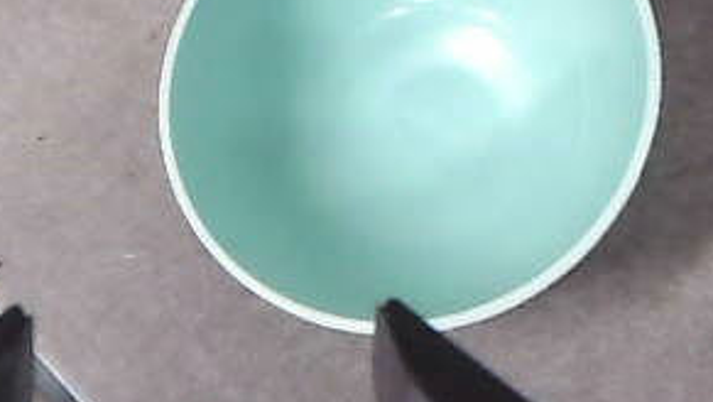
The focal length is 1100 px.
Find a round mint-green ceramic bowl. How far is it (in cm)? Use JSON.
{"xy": [412, 87], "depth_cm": 31.7}
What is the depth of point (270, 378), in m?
0.308
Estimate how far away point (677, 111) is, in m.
0.290
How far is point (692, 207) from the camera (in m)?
0.281
